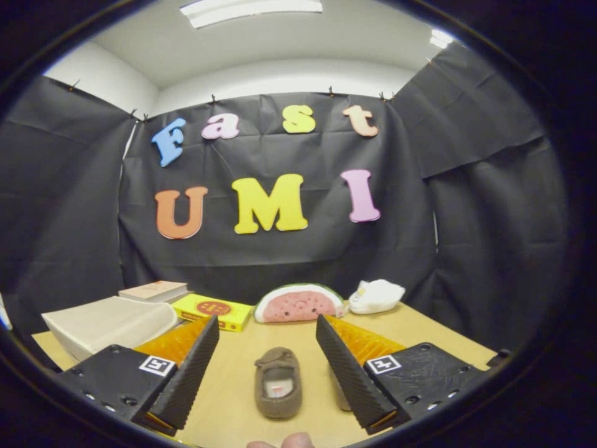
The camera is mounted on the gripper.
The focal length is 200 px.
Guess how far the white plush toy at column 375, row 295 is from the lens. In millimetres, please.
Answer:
That's 598 mm.
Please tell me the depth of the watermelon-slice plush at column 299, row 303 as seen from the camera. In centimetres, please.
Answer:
I'd estimate 59.6 cm.
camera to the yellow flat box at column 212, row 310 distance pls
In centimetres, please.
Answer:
The yellow flat box at column 212, row 310 sits about 56.3 cm away.
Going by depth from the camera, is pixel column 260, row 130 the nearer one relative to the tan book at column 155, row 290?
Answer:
nope
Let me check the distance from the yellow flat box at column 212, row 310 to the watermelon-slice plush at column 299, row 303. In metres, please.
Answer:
My estimate is 0.291 m.
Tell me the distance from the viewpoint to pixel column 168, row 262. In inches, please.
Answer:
Approximately 35.3 in.
